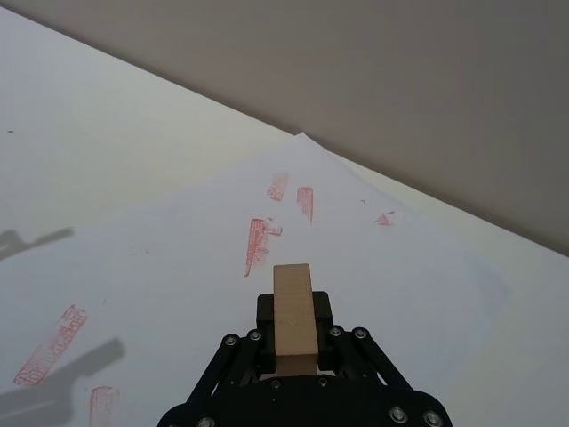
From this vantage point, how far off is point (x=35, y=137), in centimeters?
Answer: 28.2 centimeters
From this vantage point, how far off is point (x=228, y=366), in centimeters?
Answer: 13.2 centimeters
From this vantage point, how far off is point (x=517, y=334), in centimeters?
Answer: 23.6 centimeters
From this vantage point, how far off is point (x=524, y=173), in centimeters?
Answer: 27.2 centimeters
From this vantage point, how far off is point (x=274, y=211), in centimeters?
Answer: 27.6 centimeters
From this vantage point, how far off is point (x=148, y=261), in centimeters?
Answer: 22.9 centimeters
